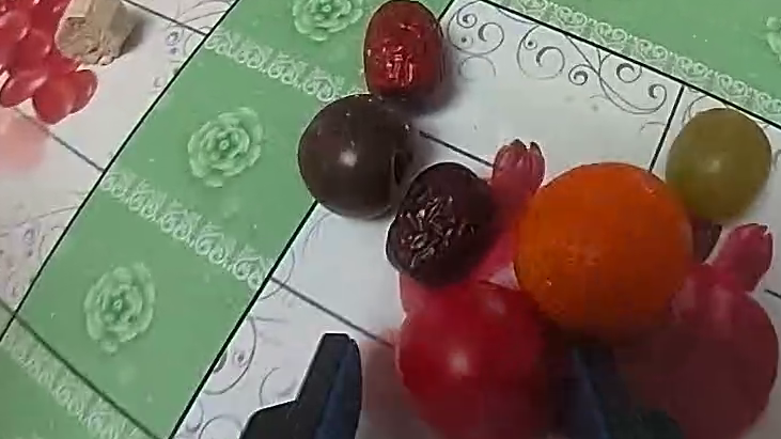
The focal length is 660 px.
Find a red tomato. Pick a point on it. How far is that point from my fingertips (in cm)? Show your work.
Where the fingertips would meet: pixel (461, 364), depth ≈ 12.9 cm
Red tomato: pixel (475, 365), depth ≈ 11.1 cm
Forward = object depth − fingertip depth = 11.1 − 12.9 = -1.8 cm
Right of the fingertips ≈ 0.2 cm
Down from the fingertips ≈ -0.5 cm
Distance = √(forward² + right² + down²) = √((-1.8)² + 0.2² + (-0.5)²) = 1.9 cm
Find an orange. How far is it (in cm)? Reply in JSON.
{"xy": [604, 246], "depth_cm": 11.5}
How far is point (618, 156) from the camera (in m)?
0.155
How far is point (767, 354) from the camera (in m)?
0.131
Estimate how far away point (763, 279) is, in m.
0.139
